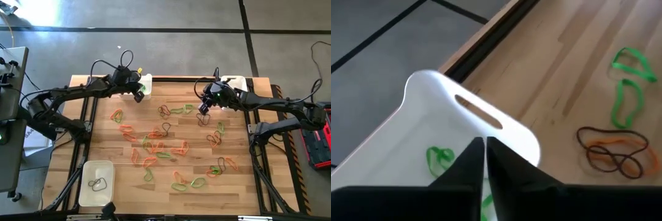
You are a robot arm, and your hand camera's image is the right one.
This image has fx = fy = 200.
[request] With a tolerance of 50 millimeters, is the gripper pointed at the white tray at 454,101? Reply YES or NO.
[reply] YES
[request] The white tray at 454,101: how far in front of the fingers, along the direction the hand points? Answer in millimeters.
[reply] 96 millimeters
